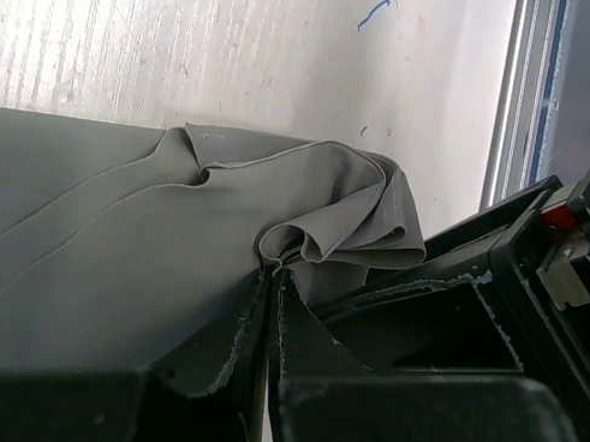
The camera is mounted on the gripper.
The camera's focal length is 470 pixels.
Determine the distance from the point at (209, 174) to the point at (36, 59). I need it in mm. ~47 mm
Which would the camera see as farther away: the point at (209, 174) or the point at (320, 185)? the point at (320, 185)
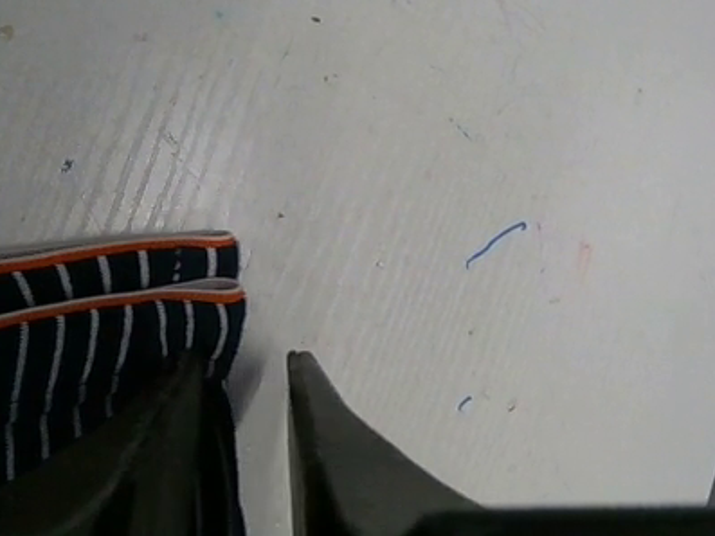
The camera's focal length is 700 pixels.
Determine the distance from the point at (645, 229) to the point at (424, 394). I need it in mm. ~98 mm
Which would the camera see as farther away: the point at (13, 527) or the point at (424, 394)? the point at (424, 394)
